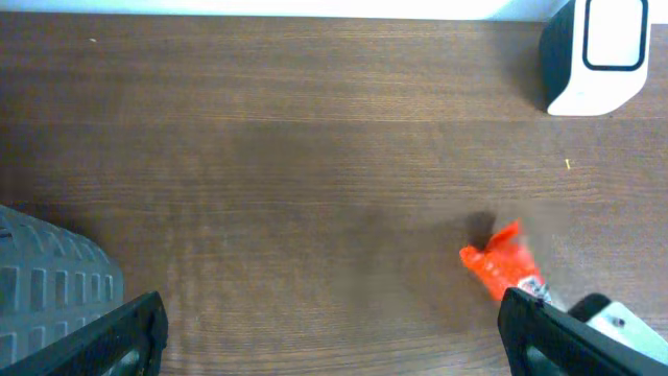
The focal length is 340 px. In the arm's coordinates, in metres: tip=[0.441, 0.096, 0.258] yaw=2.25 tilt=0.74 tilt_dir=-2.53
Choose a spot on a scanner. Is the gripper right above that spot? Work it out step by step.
Scanner: at (595, 52)
Where the gripper would land: (318, 292)
Offset right in the picture ≈ 0.299 m
Offset up in the picture ≈ 0.256 m
Picture right, in the arm's axes = (cos(yaw), sin(yaw)) = (cos(2.25), sin(2.25)) = (-0.628, 0.778)
Picture up, in the arm's axes = (-sin(yaw), cos(yaw)) = (-0.778, -0.628)
Move = offset right * picture right + offset up * picture up = 0.299 * (-0.628, 0.778) + 0.256 * (-0.778, -0.628) = (-0.387, 0.072) m
New position = tip + move = (0.441, 0.096) + (-0.387, 0.072) = (0.054, 0.168) m
Distance to move = sqrt((-0.387)^2 + 0.072^2) = 0.394 m
Lined up (within 0.02 m)? 0.394 >= 0.02, so no
